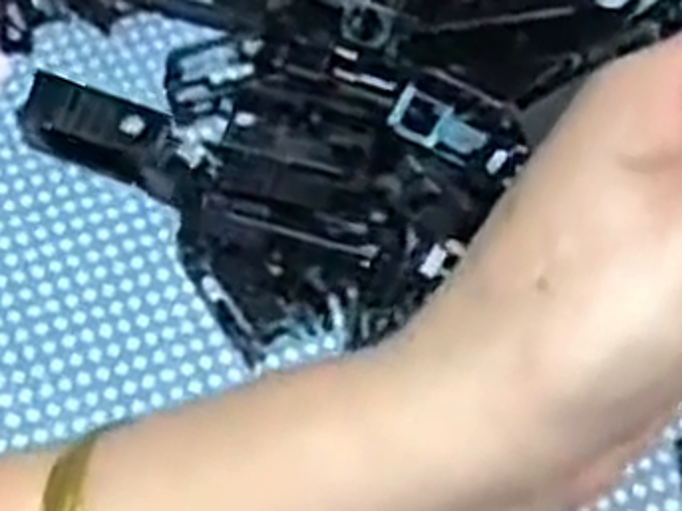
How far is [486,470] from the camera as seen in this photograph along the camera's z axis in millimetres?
232

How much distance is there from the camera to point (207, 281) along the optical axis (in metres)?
0.35

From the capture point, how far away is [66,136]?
35.9 centimetres

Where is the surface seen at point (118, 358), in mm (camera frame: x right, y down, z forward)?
(-54, 25, 341)

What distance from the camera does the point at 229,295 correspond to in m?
0.34

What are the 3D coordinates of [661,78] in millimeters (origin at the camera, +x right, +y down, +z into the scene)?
(58, -32, 249)

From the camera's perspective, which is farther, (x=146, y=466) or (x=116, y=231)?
(x=116, y=231)

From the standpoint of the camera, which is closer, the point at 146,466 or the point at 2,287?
the point at 146,466

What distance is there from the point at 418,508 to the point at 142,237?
5.73 inches

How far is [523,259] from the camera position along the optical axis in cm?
23.2

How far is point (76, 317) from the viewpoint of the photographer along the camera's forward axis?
34.7 centimetres

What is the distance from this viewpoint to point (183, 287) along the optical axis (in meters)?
0.35

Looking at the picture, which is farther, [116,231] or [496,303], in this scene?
[116,231]

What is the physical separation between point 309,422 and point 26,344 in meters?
0.12

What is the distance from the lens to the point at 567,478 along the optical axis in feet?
0.78

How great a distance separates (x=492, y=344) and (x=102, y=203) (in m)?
0.16

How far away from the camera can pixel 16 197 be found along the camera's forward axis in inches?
14.45

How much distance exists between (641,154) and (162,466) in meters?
0.10

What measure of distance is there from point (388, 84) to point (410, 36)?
16 millimetres

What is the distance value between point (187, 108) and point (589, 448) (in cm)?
18.2

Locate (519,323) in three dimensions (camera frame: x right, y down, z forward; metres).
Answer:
(0.030, 0.011, 0.229)
